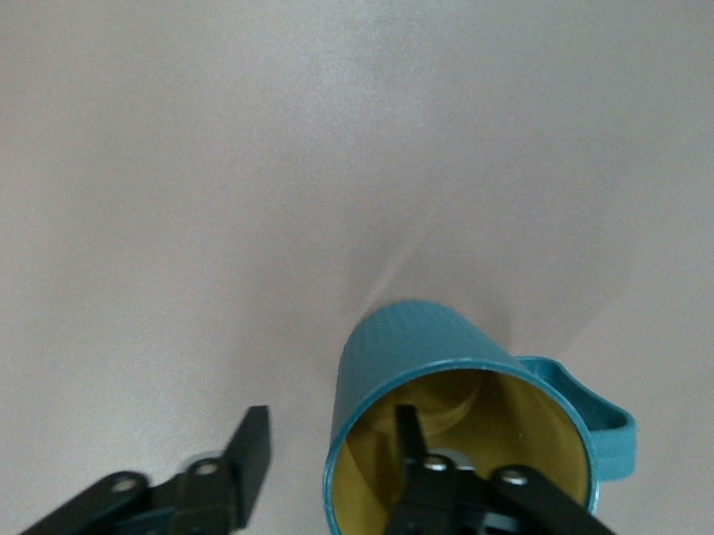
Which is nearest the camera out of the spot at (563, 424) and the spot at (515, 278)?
The spot at (563, 424) is closer.
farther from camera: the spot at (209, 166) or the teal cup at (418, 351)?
The farther one is the spot at (209, 166).
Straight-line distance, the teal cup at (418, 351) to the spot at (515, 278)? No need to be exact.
Around 10 cm, point to point.
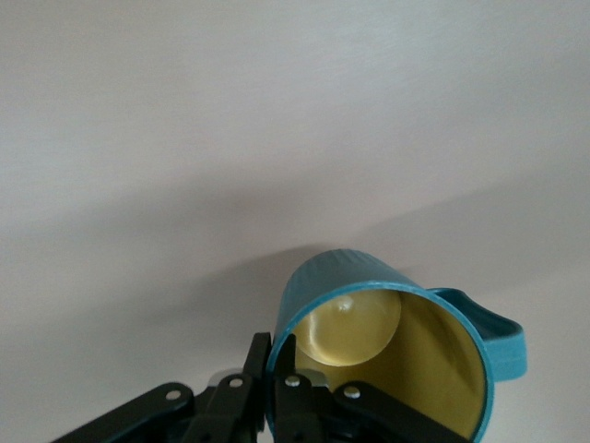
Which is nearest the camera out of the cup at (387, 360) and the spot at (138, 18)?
The cup at (387, 360) is closer.
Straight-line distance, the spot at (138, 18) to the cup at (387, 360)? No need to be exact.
Around 26 cm, point to point.
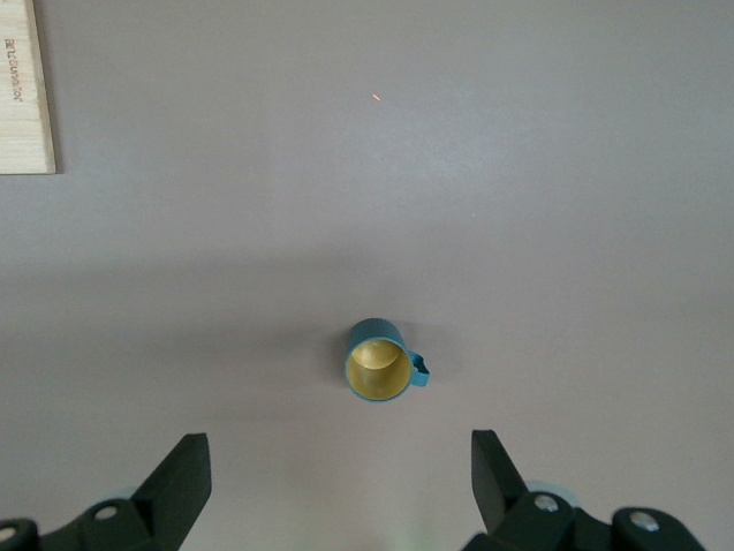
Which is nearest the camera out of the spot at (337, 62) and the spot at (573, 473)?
The spot at (337, 62) is closer.
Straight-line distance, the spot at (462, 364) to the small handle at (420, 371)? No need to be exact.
Around 10 cm, point to point.
